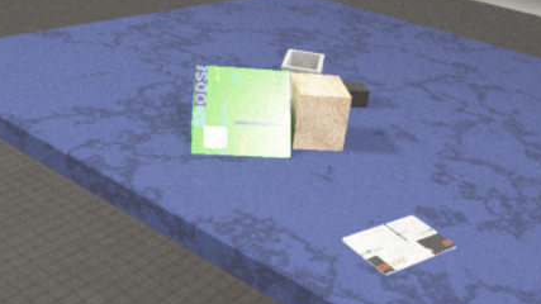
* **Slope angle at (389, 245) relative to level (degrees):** 0
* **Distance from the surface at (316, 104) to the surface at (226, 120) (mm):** 95
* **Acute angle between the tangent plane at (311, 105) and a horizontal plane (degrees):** 90
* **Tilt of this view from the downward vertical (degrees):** 64
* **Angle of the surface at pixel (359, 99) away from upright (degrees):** 0
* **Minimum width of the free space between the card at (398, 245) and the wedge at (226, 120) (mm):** 141
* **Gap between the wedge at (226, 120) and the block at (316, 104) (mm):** 6
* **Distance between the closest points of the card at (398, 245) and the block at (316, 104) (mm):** 135
